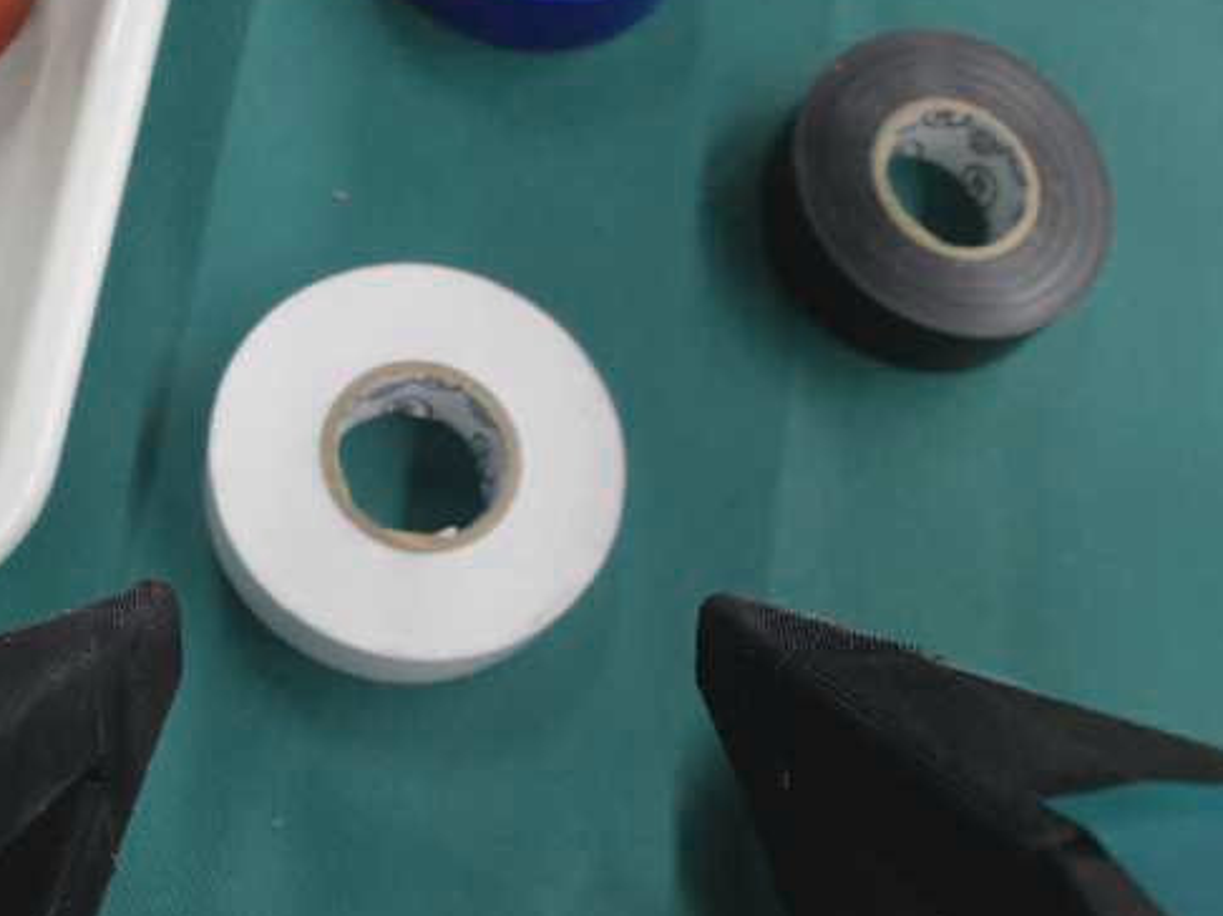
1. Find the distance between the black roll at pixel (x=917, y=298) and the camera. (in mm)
~311 mm.
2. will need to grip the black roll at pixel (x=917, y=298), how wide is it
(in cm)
~6.6 cm.
